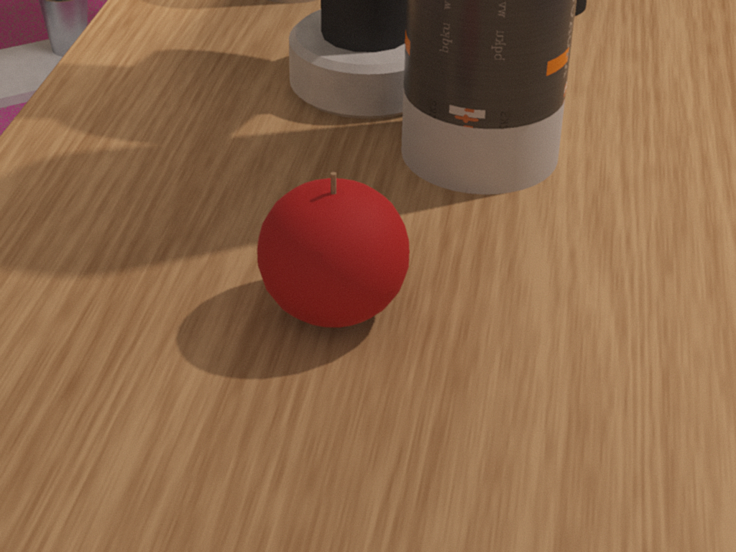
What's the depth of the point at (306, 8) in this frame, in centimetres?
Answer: Around 90.3 centimetres.
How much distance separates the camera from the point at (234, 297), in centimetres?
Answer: Around 63.8 centimetres.
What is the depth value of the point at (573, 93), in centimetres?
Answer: Around 81.1 centimetres.
